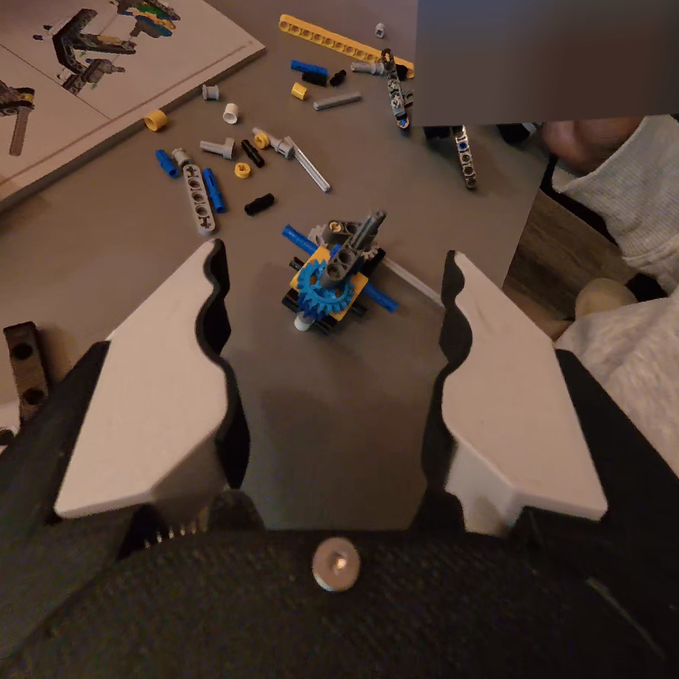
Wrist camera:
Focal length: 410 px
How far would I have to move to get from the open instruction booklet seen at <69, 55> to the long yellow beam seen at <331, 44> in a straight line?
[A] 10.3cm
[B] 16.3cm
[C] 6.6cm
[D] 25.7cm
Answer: [B]
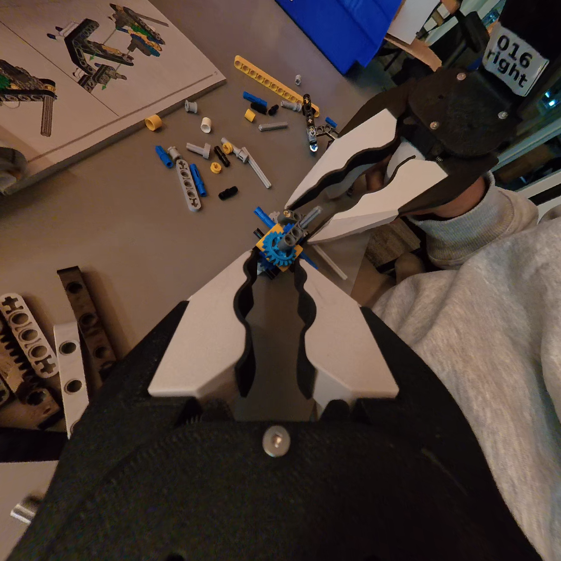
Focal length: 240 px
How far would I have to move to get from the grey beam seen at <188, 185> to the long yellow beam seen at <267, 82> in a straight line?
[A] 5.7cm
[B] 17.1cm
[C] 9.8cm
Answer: [B]
